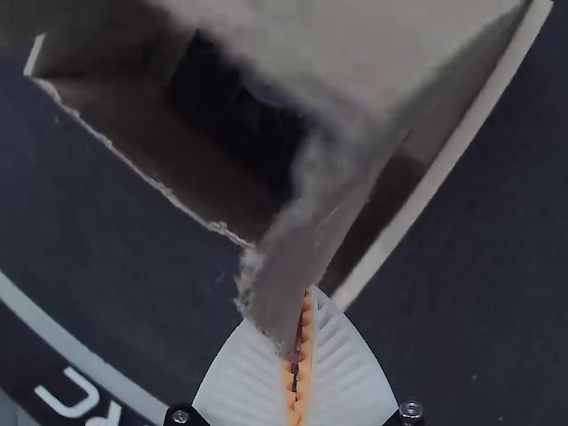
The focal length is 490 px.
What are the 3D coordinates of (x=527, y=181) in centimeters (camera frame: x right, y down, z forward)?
(11.0, -2.0, 20.1)

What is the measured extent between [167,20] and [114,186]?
0.106 m

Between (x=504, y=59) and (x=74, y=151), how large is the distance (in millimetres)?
260

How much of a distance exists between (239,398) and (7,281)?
1.084ft

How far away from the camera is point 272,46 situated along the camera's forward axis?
0.227m

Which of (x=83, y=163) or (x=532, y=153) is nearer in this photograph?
(x=532, y=153)

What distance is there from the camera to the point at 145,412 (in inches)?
12.42

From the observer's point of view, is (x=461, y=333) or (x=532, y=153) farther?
(x=461, y=333)

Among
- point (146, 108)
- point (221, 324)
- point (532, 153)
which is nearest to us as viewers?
point (532, 153)

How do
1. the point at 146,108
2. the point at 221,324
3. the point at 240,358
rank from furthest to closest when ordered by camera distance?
the point at 221,324, the point at 146,108, the point at 240,358

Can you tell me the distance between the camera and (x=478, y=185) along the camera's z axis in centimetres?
21.0

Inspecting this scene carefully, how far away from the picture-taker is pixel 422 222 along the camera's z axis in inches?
8.78

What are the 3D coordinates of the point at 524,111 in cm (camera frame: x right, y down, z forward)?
(10.7, -5.2, 19.5)

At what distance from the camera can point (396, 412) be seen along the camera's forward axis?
0.103 meters

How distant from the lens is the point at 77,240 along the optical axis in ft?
0.994

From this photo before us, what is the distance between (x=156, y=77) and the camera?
0.819ft

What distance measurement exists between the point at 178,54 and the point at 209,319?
0.151 metres

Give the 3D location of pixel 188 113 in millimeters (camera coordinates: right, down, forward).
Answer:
(-53, -58, 245)

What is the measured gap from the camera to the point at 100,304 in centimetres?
30.7

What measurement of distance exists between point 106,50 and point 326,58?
4.26 inches

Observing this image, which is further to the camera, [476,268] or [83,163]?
[83,163]

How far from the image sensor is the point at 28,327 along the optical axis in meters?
0.346

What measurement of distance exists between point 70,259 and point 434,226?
9.40 inches
